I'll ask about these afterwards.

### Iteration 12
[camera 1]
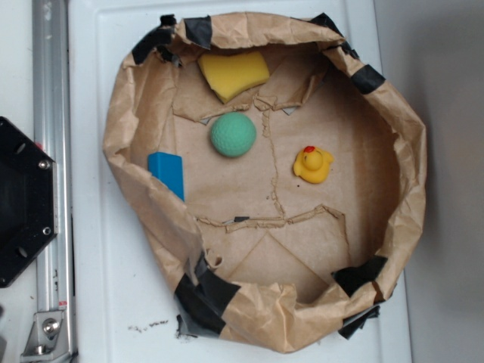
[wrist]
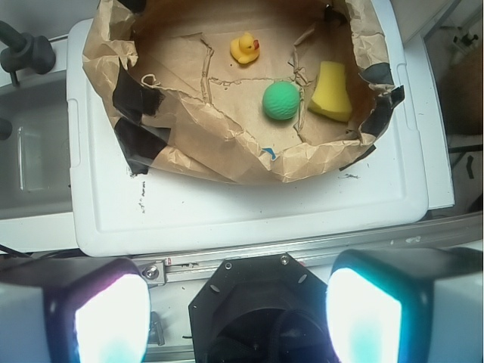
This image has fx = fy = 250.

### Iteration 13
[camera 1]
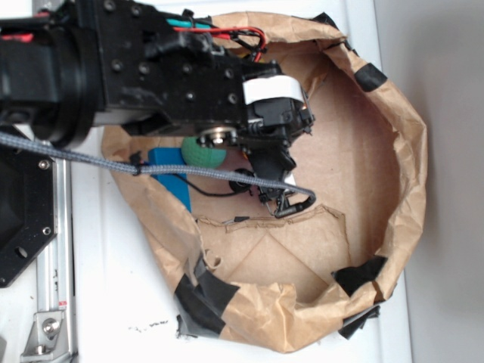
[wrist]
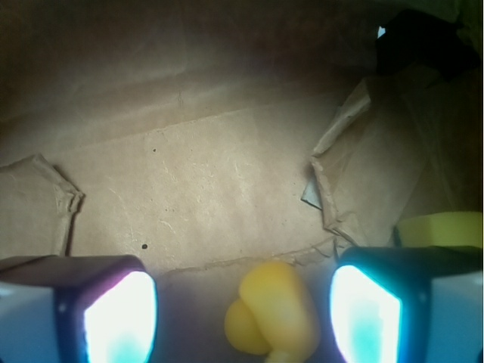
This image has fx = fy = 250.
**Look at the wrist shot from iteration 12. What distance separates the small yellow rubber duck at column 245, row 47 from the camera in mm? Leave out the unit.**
272

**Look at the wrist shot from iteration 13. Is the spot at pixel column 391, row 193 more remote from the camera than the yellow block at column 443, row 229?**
Yes

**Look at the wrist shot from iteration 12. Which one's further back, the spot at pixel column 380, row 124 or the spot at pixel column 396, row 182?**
spot at pixel column 396, row 182

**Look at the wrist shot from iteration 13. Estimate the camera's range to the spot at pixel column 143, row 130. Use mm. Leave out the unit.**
109

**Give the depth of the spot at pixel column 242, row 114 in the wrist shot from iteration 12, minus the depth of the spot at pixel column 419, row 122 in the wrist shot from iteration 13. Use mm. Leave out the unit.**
190

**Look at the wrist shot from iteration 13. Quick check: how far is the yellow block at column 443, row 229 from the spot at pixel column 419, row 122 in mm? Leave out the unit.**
52

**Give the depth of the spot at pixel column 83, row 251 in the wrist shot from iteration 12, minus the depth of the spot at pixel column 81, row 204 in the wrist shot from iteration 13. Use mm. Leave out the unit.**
176

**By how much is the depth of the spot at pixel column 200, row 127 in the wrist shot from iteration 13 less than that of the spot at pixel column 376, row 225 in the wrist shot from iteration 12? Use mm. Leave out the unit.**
171

